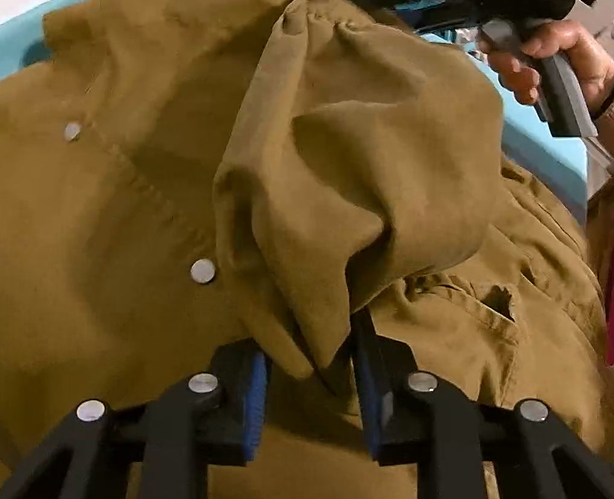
**Question:** Please identify which of pixel 185,393 and pixel 536,23 is nearest the camera.
**Answer:** pixel 185,393

**Question:** I'm checking: the olive-brown shirt at 80,227 further than 10 inches from the camera? True or false?
**Answer:** false

**Question:** Find the depth of pixel 154,419.
**Answer:** 2.6 inches

**Question:** What's the 3D distance pixel 489,21 to the olive-brown shirt at 80,227?
**Answer:** 9.8 inches

**Question:** Can you tell how far pixel 489,21 is from the camera?
**Answer:** 7.0 inches

